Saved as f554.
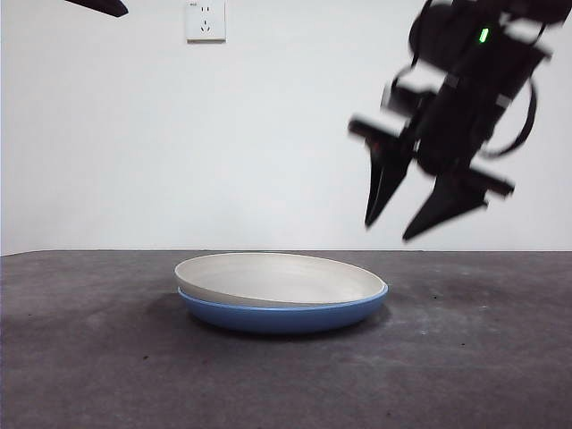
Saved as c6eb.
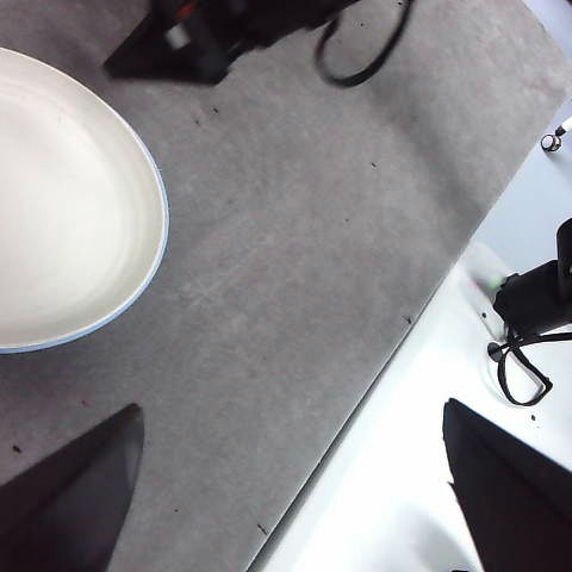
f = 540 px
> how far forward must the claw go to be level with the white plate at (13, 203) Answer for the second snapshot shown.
About 21.3 centimeters.
